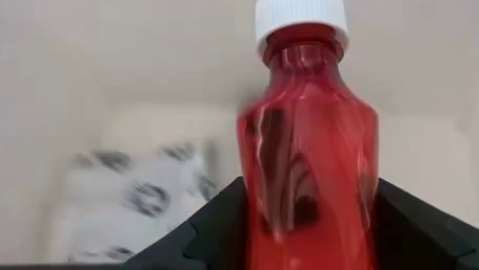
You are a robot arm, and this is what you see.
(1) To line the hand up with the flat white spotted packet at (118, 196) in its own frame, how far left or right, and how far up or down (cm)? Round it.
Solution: left: 13 centimetres, down: 9 centimetres
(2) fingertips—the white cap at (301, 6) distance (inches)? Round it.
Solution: 2 inches
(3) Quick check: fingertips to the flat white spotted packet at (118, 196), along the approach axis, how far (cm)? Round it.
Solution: 14 centimetres
